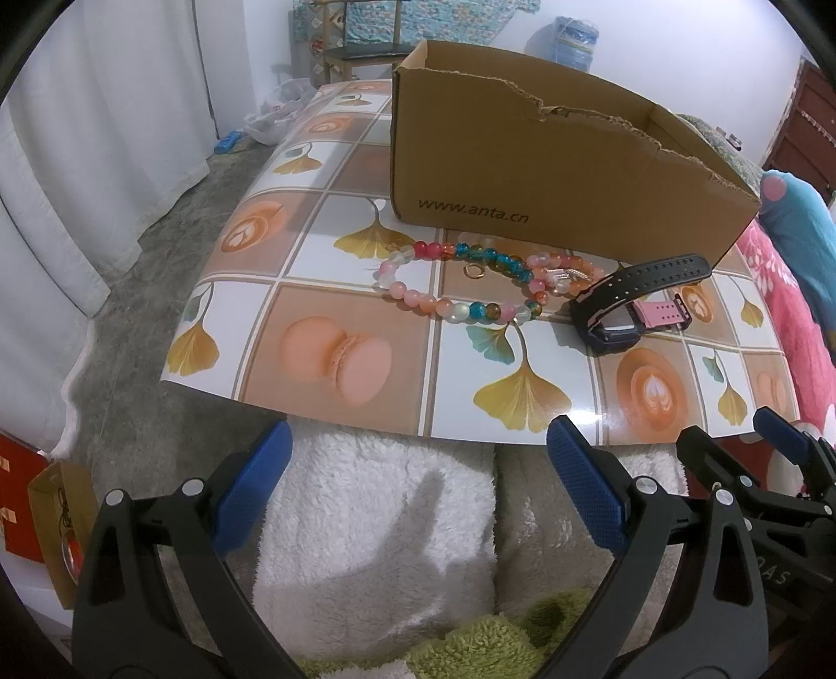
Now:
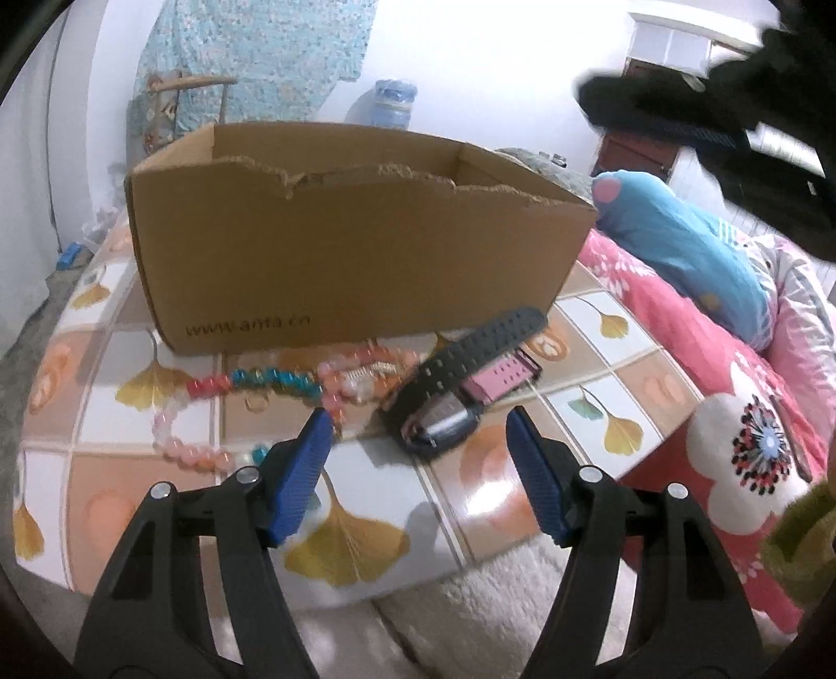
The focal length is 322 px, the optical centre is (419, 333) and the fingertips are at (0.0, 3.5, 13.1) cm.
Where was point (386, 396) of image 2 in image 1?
[579, 293]
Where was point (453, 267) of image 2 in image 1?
[649, 212]
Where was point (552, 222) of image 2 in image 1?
[724, 200]
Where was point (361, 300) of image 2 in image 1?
[574, 216]
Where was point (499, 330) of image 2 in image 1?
[675, 266]
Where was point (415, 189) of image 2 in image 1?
[630, 141]
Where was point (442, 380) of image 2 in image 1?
[629, 290]
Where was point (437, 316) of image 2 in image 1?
[623, 247]
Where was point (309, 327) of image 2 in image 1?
[524, 225]
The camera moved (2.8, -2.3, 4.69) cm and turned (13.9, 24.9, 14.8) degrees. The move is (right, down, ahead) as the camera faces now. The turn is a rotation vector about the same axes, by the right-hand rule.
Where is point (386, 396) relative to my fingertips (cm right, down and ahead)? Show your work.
Same point in image 1: (579, 293)
Lens distortion: too large to triangulate
Depth ≈ 16.5 cm
Right of the camera = (x − centre x) × depth / focal length = (386 − 419) × 16.5 / 322 = -1.7 cm
Down from the camera = (y − centre y) × depth / focal length = (396 − 333) × 16.5 / 322 = 3.2 cm
Offset = (right, down, depth) − fingertips = (-1.7, 3.2, 16.5) − (0.0, 3.5, 13.1) = (-1.7, -0.3, 3.4) cm
Between the fingers? no
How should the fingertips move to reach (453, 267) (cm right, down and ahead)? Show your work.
Same point in image 1: (649, 212)
Lens distortion: too large to triangulate
Depth ≈ 18.6 cm
Right of the camera = (x − centre x) × depth / focal length = (453 − 419) × 18.6 / 322 = 2.0 cm
Down from the camera = (y − centre y) × depth / focal length = (267 − 333) × 18.6 / 322 = -3.8 cm
Offset = (right, down, depth) − fingertips = (2.0, -3.8, 18.6) − (0.0, 3.5, 13.1) = (2.0, -7.3, 5.5) cm
Between the fingers? no
